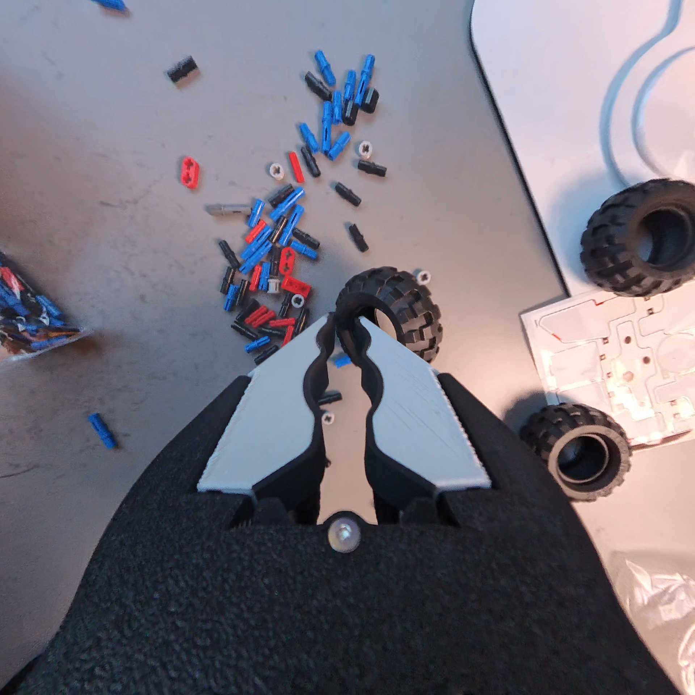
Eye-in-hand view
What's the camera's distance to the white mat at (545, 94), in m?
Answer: Roughly 0.154 m.
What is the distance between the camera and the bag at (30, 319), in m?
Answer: Estimated at 0.168 m.
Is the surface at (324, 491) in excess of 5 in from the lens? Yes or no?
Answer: yes
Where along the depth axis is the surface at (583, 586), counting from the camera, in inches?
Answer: It's 1.9 in away.
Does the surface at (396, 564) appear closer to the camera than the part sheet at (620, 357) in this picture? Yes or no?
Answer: yes
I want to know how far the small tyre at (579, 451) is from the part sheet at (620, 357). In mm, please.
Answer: About 61 mm.
